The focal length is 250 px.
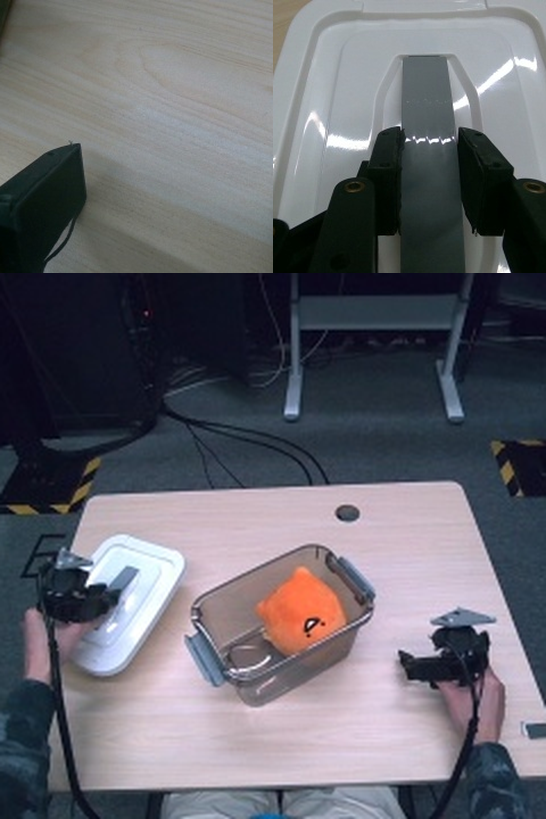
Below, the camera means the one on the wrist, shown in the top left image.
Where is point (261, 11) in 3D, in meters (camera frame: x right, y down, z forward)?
(0.075, -0.075, 0.138)

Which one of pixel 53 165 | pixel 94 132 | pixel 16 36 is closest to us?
pixel 53 165

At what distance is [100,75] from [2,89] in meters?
0.049

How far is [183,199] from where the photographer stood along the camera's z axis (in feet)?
0.316

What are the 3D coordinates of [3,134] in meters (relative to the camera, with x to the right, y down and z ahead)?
(-0.059, -0.001, 0.124)

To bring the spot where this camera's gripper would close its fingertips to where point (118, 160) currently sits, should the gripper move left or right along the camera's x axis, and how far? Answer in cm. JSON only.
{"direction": "left", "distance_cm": 3.4}

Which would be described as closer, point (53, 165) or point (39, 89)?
point (53, 165)

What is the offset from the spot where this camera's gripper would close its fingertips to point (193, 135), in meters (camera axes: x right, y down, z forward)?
(-0.001, -0.007, -0.001)

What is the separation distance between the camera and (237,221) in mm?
89

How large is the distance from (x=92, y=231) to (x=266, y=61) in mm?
116

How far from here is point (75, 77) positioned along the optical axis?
134 mm

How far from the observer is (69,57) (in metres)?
0.141

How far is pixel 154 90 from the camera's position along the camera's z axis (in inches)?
4.83

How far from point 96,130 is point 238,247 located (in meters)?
0.077

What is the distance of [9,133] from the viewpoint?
0.124m

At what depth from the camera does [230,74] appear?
0.121 metres

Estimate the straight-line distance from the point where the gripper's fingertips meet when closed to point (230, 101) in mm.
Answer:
29

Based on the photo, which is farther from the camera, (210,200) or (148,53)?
(148,53)

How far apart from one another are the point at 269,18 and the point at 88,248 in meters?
0.152

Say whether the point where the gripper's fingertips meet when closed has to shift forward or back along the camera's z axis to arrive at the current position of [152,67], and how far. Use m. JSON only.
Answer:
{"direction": "forward", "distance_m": 0.020}

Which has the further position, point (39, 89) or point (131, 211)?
point (39, 89)

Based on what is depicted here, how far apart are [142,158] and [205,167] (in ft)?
0.088

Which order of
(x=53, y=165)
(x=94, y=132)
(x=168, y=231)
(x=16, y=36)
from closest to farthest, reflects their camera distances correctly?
(x=53, y=165), (x=168, y=231), (x=94, y=132), (x=16, y=36)

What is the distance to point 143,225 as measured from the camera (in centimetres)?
9.5

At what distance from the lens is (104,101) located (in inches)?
4.88

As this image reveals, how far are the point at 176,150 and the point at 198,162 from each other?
0.011m

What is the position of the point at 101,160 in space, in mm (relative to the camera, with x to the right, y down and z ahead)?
(-14, 11, 110)
